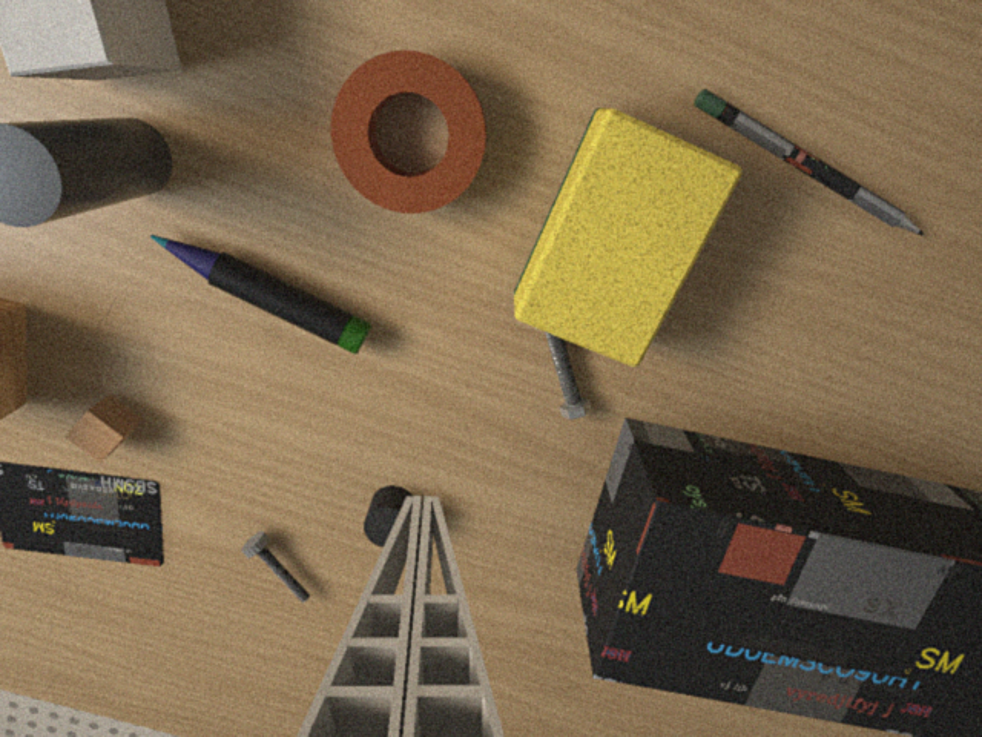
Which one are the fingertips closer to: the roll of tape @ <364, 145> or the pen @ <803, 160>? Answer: The roll of tape.
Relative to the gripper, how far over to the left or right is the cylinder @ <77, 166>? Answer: Left 0.123 m.
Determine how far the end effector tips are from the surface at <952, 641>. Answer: Approximately 0.266 m.
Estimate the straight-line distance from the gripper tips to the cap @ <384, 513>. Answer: Approximately 0.199 m.
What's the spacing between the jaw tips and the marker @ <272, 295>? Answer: Approximately 0.187 m.
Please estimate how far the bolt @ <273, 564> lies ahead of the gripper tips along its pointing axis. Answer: Approximately 0.120 m.
